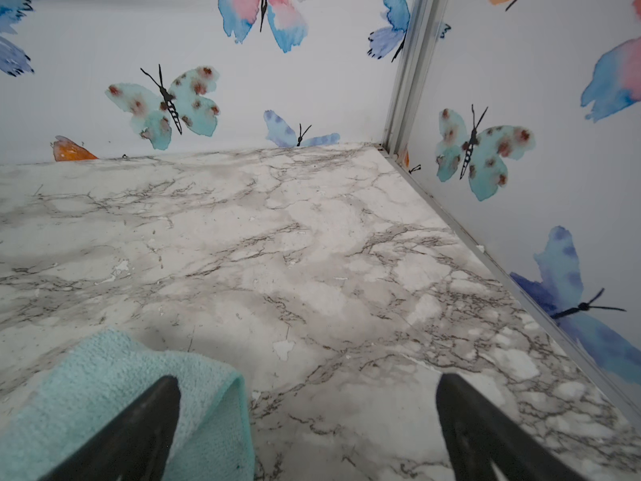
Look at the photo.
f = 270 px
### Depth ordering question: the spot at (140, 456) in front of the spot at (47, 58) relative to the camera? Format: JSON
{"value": true}

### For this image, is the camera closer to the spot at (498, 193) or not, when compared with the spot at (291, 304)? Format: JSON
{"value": false}

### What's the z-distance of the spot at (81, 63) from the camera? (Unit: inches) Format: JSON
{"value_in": 13}

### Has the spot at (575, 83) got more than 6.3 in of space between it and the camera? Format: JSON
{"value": true}

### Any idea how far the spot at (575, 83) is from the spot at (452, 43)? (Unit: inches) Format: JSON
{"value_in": 7}

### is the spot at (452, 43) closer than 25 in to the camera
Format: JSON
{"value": true}

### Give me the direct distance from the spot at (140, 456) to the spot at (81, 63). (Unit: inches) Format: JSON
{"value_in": 18}

